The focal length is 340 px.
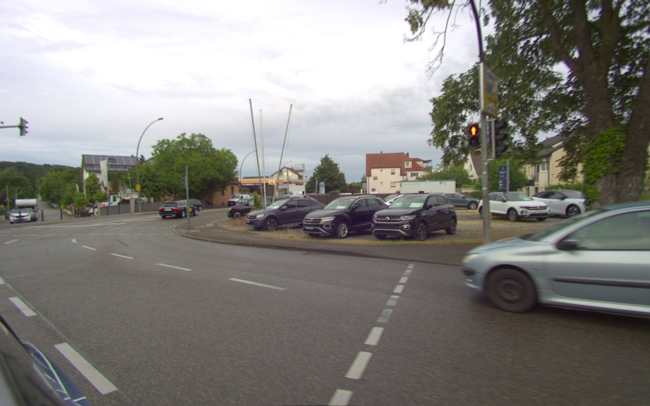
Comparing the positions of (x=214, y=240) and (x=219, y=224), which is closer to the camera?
(x=214, y=240)

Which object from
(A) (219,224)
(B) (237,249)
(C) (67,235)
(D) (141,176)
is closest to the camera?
(B) (237,249)

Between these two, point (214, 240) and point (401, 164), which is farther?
point (401, 164)

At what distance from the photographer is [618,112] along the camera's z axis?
7721 millimetres

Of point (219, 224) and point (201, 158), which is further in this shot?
point (201, 158)

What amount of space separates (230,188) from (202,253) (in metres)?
50.7

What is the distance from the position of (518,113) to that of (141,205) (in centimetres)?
3877

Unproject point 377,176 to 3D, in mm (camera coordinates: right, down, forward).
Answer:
(13325, -5777, 77645)

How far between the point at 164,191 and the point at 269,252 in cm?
3697

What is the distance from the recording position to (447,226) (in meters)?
12.4

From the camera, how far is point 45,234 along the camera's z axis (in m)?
17.5

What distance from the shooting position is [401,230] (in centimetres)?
1079

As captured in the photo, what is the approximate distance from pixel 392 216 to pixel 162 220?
76.2 ft

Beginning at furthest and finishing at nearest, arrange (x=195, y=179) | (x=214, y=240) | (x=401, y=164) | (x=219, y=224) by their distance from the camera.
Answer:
(x=401, y=164), (x=195, y=179), (x=219, y=224), (x=214, y=240)

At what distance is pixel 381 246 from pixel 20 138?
20.3 metres

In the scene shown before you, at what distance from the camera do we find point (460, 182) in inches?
2081

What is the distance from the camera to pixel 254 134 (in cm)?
1972

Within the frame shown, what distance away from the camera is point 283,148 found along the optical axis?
807 inches

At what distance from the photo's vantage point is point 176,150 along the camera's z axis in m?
46.8

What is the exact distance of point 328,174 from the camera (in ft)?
218

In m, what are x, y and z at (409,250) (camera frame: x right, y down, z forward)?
(2.45, 1.31, 9.28)

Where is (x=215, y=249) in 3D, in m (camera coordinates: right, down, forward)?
(-3.58, 1.60, 11.55)

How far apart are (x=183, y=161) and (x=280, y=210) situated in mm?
35248
